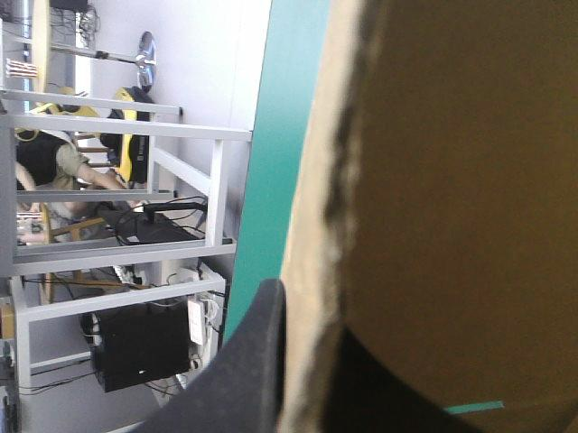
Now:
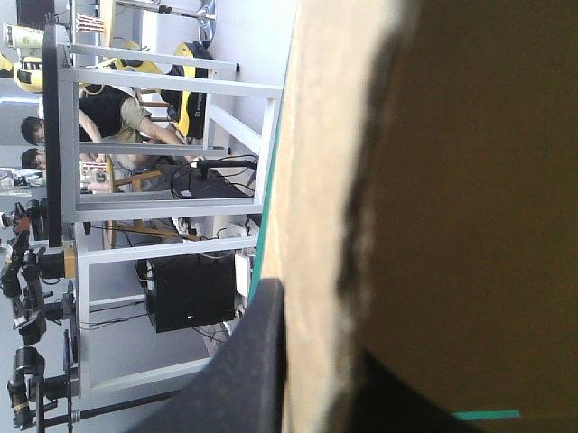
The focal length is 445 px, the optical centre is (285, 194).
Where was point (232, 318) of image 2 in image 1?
[187, 370]
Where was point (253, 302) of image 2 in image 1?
on the gripper
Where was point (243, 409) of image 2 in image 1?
on the gripper
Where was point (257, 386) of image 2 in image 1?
on the gripper
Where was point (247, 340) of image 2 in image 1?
on the gripper
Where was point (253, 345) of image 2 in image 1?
on the gripper
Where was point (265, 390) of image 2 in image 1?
on the gripper
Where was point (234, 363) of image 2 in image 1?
on the gripper
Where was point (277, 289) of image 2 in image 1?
on the gripper
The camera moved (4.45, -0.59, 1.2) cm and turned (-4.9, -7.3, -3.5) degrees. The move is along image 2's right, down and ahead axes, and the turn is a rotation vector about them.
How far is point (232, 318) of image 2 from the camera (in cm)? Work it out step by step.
Same point in image 1: (187, 370)
Lens distortion: small
With the camera's turn undone = (187, 370) rotated by (4.9, 7.3, 3.5) degrees = (238, 320)
Disparity in x = 238 − 232 = 6 px, too small to triangulate
Estimated depth ≈ 294.5 cm
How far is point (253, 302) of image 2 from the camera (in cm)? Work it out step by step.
Same point in image 1: it moves with the camera, so can't triangulate
Estimated depth ≈ 10.1 cm
